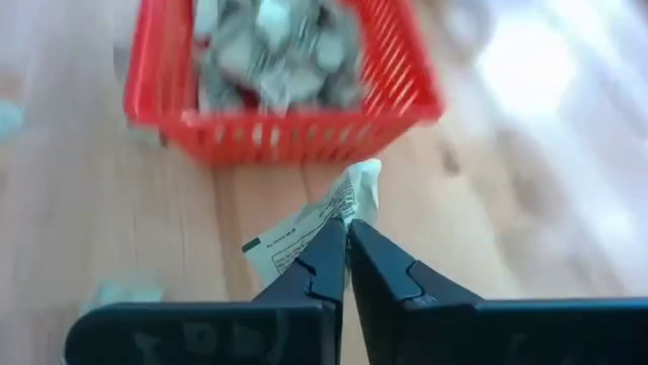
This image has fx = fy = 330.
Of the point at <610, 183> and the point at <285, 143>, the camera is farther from the point at <610, 183>.
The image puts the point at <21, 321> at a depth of 123 mm.
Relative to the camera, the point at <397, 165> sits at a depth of 177 mm.
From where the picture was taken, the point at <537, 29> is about 246 mm away.
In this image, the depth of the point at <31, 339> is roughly 122 mm.
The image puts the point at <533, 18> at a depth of 251 mm.
